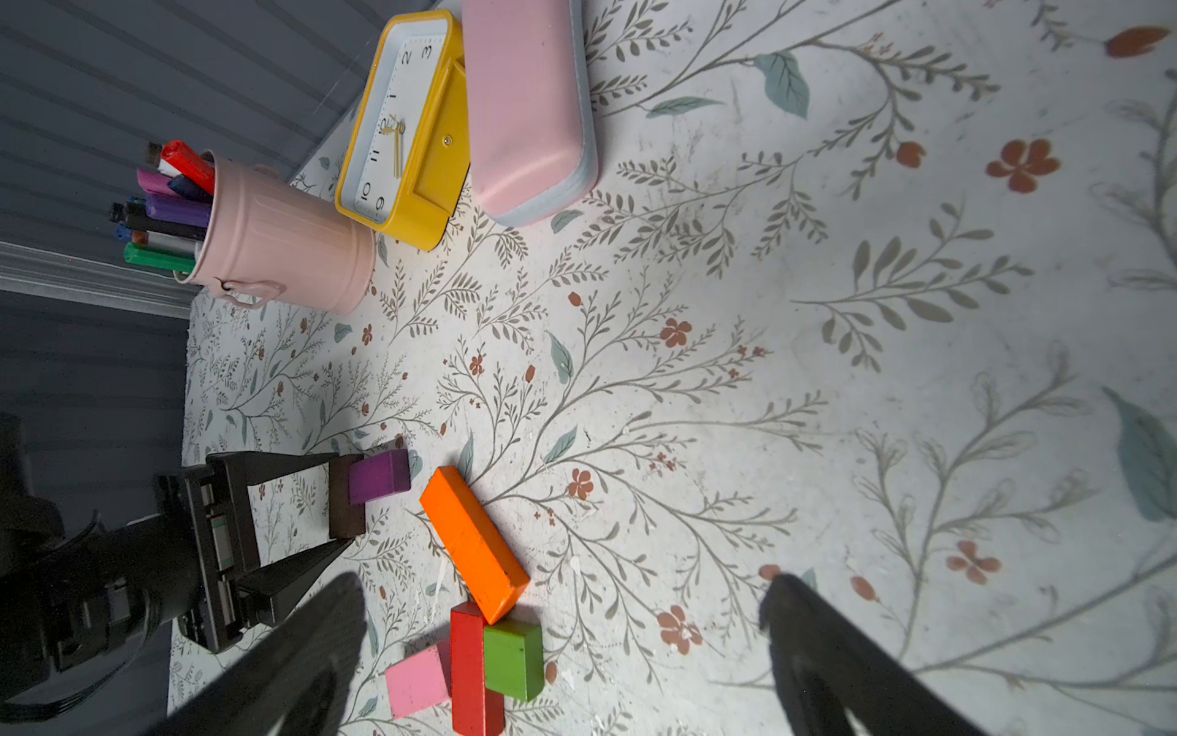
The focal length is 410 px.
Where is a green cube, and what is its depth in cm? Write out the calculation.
Position in the image: (512, 640)
Edge pixels: (485, 661), (543, 659)
Size in pixels = sqrt((543 - 485)^2 + (661 - 659)^2) = 58 px
Real size: about 3.3 cm
Depth = focal length * real size / size in pixels = 410 * 3.3 / 58 = 23.3 cm
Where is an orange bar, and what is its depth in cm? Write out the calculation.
Position in the image: (492, 573)
Edge pixels: (430, 481), (512, 606)
Size in pixels = sqrt((512 - 430)^2 + (606 - 481)^2) = 149 px
Real size: about 9.1 cm
Depth = focal length * real size / size in pixels = 410 * 9.1 / 149 = 25.0 cm
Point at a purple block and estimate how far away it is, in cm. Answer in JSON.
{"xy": [377, 476], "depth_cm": 30.7}
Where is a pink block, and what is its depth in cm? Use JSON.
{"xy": [418, 676], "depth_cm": 25.8}
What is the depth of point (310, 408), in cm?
40.7
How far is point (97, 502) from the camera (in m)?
0.576
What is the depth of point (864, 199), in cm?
16.4
